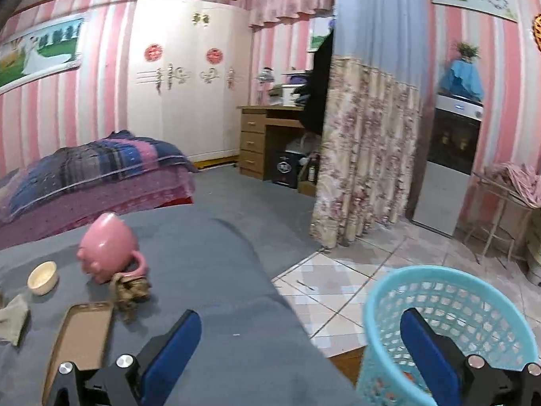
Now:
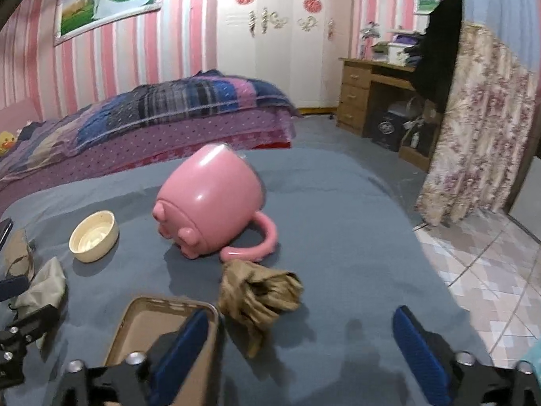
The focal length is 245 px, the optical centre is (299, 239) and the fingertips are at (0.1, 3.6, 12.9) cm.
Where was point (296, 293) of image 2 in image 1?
[146, 286]
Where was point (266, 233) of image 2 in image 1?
[139, 263]
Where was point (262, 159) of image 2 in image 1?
[146, 217]
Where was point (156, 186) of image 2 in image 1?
[78, 243]
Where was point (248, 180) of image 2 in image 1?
[126, 233]
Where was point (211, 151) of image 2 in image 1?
[106, 217]
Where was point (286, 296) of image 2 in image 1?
[141, 288]
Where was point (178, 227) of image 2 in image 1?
[90, 262]
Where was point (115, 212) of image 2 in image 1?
[56, 261]
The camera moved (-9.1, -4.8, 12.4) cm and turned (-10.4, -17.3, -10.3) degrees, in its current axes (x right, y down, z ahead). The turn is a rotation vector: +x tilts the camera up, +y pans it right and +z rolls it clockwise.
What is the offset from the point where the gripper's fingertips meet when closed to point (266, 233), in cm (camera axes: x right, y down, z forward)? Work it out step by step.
In image 1: (139, 263)
Lens distortion: too large to triangulate
Estimated depth ≈ 19.9 cm
Right of the camera = (x − centre x) × depth / focal length = (266 − 299) × 19.9 / 245 = -2.7 cm
Down from the camera = (y − centre y) × depth / focal length = (233 − 239) × 19.9 / 245 = -0.5 cm
Offset = (right, down, depth) − fingertips = (-2.7, -0.5, 19.9) − (0.1, 3.6, 12.9) = (-2.8, -4.1, 7.0) cm
Between the fingers? no
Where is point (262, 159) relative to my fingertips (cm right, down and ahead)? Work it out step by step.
In image 1: (146, 217)
Lens distortion: too large to triangulate
Estimated depth ≈ 30.6 cm
Right of the camera ≈ -4.8 cm
Down from the camera ≈ -10.4 cm
Offset = (right, down, depth) − fingertips = (-4.8, -10.4, 30.6) − (0.1, 3.6, 12.9) = (-4.9, -14.0, 17.7) cm
Between the fingers? no
